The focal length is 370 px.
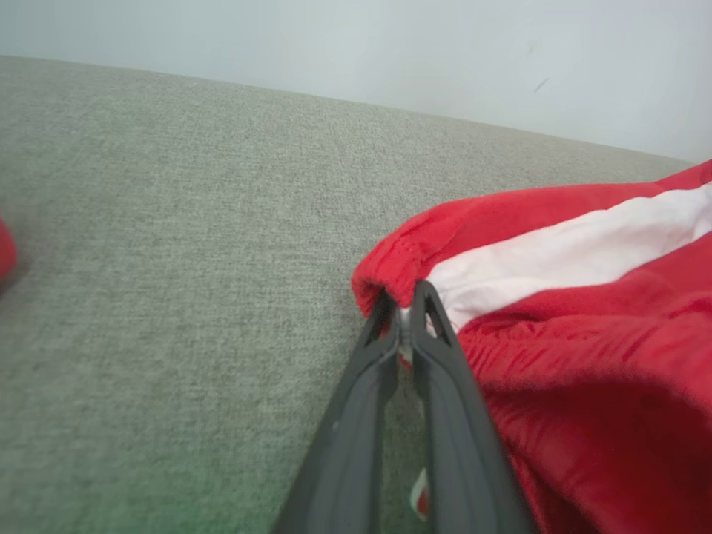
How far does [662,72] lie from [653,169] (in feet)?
0.88

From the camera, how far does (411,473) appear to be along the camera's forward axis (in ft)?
0.27

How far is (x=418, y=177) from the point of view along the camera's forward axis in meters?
0.17

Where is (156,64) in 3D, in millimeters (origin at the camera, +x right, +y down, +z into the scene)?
(-185, -189, 346)

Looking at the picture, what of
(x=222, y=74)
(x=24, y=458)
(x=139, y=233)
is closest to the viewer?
(x=24, y=458)

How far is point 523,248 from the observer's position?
12.6 centimetres

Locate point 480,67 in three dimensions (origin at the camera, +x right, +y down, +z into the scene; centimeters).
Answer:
(13.6, -22.1, 37.9)

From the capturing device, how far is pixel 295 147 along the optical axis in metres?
0.17

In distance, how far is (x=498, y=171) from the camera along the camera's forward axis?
7.60 inches

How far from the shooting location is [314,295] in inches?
4.44

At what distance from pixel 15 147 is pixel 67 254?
71 millimetres

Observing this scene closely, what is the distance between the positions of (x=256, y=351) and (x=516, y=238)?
0.10 meters

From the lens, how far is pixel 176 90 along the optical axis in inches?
8.00

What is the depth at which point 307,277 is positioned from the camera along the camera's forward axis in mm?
117

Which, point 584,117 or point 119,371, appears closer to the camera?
point 119,371

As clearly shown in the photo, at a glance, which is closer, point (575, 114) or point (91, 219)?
point (91, 219)

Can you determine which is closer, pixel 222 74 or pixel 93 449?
pixel 93 449

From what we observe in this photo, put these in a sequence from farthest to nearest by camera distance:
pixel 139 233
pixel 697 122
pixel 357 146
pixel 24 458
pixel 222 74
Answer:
pixel 697 122 → pixel 222 74 → pixel 357 146 → pixel 139 233 → pixel 24 458

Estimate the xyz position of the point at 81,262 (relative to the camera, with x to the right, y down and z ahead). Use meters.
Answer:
(-0.077, -0.001, 0.109)

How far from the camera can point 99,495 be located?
0.07 m

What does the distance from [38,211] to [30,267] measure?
0.084 ft

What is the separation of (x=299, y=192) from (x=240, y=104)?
0.290ft

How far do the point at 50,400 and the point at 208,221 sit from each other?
0.212ft
